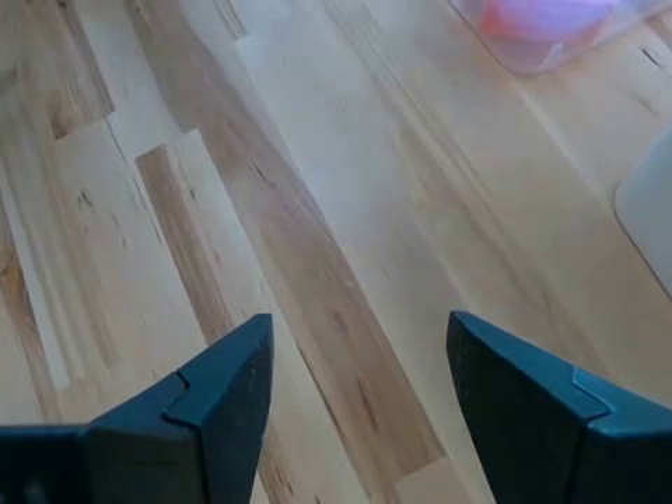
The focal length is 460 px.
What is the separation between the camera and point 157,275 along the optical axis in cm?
26.1

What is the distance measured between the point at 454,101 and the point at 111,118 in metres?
0.221

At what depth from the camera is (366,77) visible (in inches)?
11.29

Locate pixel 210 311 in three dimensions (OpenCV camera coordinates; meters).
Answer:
(-0.070, 0.033, 0.252)

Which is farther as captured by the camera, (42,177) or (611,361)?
(42,177)

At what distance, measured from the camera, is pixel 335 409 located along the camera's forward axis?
0.232 m

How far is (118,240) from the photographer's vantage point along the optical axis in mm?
269

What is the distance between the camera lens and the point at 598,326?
234 millimetres

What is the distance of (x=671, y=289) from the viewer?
231 millimetres

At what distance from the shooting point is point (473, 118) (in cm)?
27.3

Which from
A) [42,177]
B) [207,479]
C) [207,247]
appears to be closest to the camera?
[207,479]

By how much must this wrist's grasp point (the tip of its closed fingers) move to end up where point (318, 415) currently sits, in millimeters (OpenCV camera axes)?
(-16, 65, 123)

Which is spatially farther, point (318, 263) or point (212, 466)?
point (318, 263)

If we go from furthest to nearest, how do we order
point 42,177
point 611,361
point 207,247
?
point 42,177 → point 207,247 → point 611,361

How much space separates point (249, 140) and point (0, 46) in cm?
21.3

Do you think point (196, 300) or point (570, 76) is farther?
point (570, 76)

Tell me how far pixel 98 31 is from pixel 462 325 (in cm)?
34.2

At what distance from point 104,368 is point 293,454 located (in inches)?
4.54

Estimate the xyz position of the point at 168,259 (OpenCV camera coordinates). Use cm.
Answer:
(-9.8, 0.5, 26.3)

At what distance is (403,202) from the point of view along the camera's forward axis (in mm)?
261

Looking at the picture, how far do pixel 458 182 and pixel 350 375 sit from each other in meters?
0.124

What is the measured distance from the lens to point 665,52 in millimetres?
276

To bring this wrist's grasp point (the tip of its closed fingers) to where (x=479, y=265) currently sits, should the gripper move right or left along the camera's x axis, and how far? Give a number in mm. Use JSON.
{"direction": "right", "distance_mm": 70}

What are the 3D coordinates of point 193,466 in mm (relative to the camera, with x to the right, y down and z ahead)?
(-18, 28, 58)

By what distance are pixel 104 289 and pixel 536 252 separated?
0.245 meters

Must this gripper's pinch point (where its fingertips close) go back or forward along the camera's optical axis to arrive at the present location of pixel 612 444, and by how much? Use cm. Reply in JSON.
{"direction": "back", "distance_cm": 5.5}

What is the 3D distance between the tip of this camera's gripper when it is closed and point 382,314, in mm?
136
